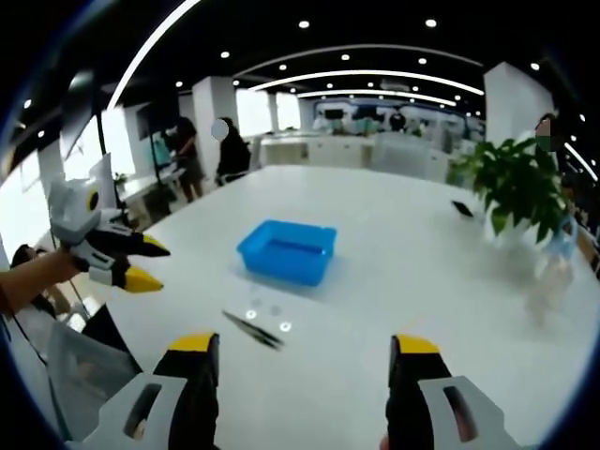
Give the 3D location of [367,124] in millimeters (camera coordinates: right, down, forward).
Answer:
(1780, -3162, 4638)

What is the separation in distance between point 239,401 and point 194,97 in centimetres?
456.8

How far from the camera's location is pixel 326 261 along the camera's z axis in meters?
0.347

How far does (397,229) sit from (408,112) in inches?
216.21

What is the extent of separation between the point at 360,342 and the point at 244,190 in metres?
0.767

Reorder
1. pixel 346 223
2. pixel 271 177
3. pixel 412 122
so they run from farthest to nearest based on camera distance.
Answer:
1. pixel 412 122
2. pixel 271 177
3. pixel 346 223

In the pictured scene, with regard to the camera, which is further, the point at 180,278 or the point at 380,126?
the point at 380,126

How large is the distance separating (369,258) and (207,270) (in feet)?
1.158

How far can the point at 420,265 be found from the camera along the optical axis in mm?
364

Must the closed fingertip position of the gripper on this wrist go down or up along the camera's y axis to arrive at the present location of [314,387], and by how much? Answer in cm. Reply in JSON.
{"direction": "down", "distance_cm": 12.5}

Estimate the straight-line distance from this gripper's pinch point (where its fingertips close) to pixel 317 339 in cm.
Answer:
15.9

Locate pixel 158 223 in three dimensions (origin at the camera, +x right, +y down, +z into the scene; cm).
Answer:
(-57.7, -6.0, 64.6)

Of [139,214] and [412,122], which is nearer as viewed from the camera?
[139,214]

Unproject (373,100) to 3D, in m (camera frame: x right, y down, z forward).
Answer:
(1.959, -3.806, 4.269)

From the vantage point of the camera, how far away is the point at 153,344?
9.25 inches

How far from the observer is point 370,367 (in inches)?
8.30

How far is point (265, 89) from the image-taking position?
449.5 cm

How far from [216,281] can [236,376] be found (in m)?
0.207

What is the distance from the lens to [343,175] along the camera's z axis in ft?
2.994

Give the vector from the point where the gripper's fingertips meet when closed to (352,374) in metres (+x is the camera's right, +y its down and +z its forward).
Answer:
(0.061, 0.114, 0.082)

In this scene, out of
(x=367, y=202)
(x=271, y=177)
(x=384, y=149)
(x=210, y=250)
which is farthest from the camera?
(x=384, y=149)

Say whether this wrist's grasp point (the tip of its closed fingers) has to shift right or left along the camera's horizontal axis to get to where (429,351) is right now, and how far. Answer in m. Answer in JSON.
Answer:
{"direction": "right", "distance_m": 0.080}

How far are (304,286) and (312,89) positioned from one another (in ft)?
21.186

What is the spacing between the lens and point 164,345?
238 millimetres

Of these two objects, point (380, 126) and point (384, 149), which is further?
point (380, 126)

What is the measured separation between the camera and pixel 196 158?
222.4 cm

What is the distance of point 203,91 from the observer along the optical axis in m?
2.686
